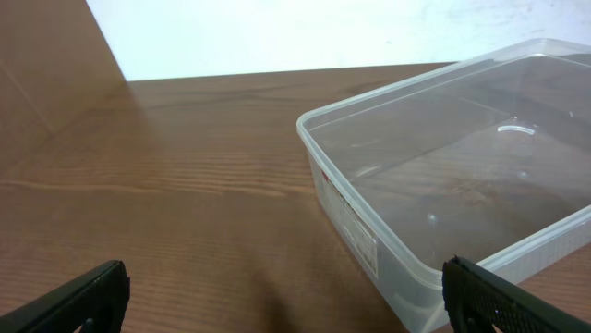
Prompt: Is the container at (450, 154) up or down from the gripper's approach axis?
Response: Down.

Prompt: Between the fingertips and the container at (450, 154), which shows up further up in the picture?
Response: The container at (450, 154).

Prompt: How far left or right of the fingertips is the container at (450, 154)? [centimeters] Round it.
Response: Right: 18 centimeters.

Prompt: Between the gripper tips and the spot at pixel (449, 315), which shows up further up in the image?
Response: The gripper tips.

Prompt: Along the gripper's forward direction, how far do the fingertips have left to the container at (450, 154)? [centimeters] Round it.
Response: About 26 centimeters.

